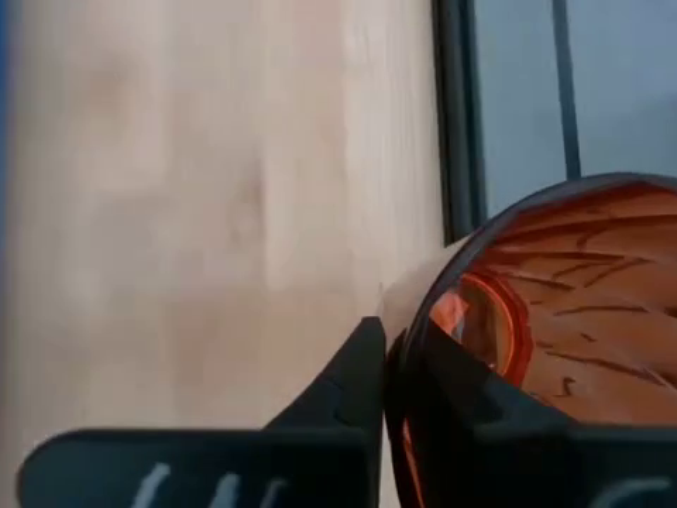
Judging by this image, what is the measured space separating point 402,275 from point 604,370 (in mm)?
127

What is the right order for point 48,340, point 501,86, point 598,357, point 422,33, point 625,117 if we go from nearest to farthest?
point 598,357
point 48,340
point 422,33
point 501,86
point 625,117

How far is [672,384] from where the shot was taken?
4.94 inches

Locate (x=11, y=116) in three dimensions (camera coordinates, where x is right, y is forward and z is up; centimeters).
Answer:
(-13.5, 18.7, 5.7)

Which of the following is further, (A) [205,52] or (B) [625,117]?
(B) [625,117]

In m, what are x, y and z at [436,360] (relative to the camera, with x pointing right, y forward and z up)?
(0.017, 0.078, -0.018)

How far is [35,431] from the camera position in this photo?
0.180 meters

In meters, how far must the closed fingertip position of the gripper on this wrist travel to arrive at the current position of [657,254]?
0.083

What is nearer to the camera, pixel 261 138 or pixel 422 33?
pixel 261 138

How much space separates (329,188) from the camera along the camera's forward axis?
0.785 feet

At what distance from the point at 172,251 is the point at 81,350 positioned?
0.182ft

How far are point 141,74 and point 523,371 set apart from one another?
0.202m

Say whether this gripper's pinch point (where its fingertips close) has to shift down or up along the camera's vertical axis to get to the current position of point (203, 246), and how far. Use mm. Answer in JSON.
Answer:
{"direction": "up", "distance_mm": 23}

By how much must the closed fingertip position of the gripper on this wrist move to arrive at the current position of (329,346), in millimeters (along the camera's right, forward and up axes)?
(-16, 122, -28)

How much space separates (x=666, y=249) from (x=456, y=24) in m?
0.193

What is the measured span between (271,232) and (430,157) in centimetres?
10.7

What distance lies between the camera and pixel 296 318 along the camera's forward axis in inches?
8.89

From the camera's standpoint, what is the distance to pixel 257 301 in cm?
21.9

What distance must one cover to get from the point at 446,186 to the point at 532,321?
0.443 ft

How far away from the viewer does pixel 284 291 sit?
22.5 cm

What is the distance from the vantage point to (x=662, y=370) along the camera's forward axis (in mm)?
127

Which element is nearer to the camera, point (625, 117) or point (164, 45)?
point (164, 45)

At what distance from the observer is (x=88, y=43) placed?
201mm

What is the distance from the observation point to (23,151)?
0.615ft

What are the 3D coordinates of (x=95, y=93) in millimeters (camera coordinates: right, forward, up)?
(-108, 200, 71)

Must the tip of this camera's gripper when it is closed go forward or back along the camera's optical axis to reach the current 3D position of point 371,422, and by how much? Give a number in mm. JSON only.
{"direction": "back", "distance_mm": 47}

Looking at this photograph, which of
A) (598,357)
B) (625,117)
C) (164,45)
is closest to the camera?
(598,357)
